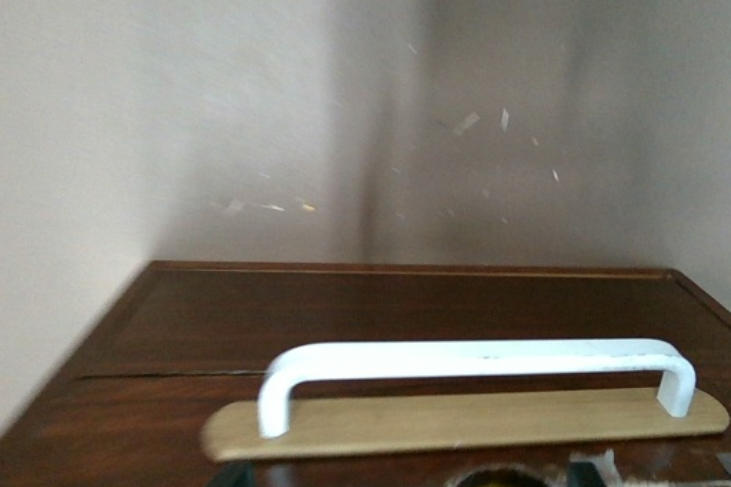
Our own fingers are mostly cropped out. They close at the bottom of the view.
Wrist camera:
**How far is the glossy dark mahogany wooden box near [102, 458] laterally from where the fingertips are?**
left by 10.6 centimetres

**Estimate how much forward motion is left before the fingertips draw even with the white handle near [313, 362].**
2.1 centimetres

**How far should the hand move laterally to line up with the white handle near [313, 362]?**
left by 3.5 centimetres

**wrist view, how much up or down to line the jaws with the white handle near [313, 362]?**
up by 3.3 centimetres

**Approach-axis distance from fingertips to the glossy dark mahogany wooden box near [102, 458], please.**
1.6 centimetres

